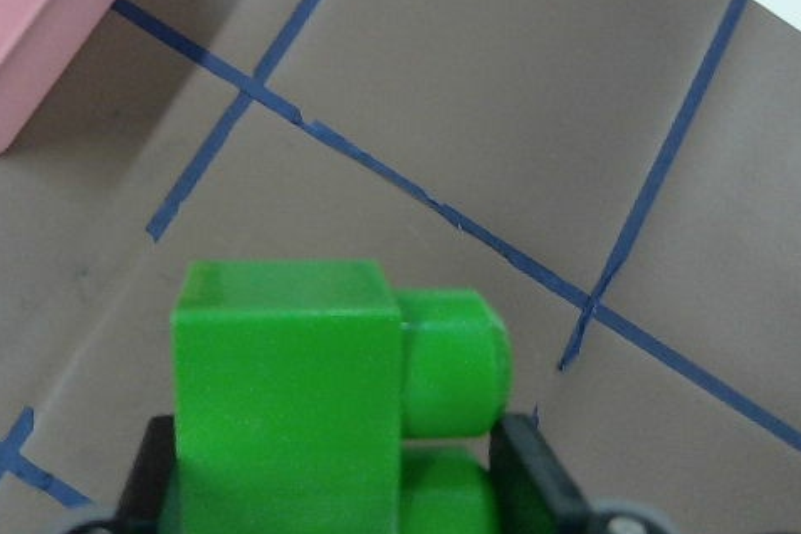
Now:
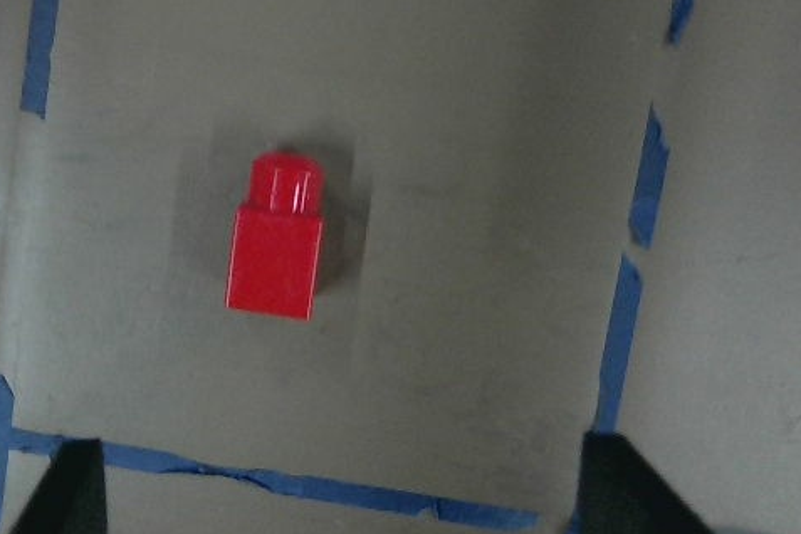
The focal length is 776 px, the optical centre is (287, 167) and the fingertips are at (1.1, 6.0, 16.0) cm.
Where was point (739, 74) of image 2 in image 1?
[594, 408]
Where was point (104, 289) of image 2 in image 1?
[137, 376]
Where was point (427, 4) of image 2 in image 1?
[424, 280]
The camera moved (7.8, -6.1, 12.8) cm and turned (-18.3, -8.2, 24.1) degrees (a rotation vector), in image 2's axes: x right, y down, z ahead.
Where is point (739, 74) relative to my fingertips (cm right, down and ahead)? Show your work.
Match in image 1: (594, 408)
Lens distortion: small
Corrected for the turn = (594, 408) rotated by (18.3, 8.2, -24.1) degrees = (746, -9)
Parallax in y = -9 - 74 = -83 px
Pixels from centre = -9 - 167 = -176 px
Depth = (focal length * move down - pixels from centre * move ahead) / parallax = (776 * (-6.1) - (-176) * 12.8) / (-83) = (-4733.6 - (-2252.8)) / (-83) = -2480.8 / (-83) = 29.9 cm
Right of the camera = (x - centre x) * depth / focal length = (739 - 287) * 29.9 / 776 = 17.4 cm
Down from the camera = (y - centre y) * depth / focal length = (74 - 167) * 29.9 / 776 = -3.6 cm
Offset = (right, down, depth) - fingertips = (17.4, -3.6, 29.9) - (1.1, 6.0, 16.0) = (16.3, -9.6, 13.9) cm
Between the fingers? no
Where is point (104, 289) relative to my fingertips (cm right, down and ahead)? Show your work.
Match in image 1: (137, 376)
Lens distortion: small
Corrected for the turn = (137, 376) rotated by (18.3, 8.2, -24.1) degrees = (294, 147)
Parallax in x = 294 - 104 = 190 px
Pixels from centre = 294 - 287 = 7 px
Depth = (focal length * move right - pixels from centre * move ahead) / parallax = (776 * 7.8 - 7 * 12.8) / 190 = (6052.8 - 89.6) / 190 = 5963.2 / 190 = 31.4 cm
Right of the camera = (x - centre x) * depth / focal length = (104 - 287) * 31.4 / 776 = -7.4 cm
Down from the camera = (y - centre y) * depth / focal length = (289 - 167) * 31.4 / 776 = 4.9 cm
Offset = (right, down, depth) - fingertips = (-7.4, 4.9, 31.4) - (1.1, 6.0, 16.0) = (-8.5, -1.1, 15.4) cm
Between the fingers? no
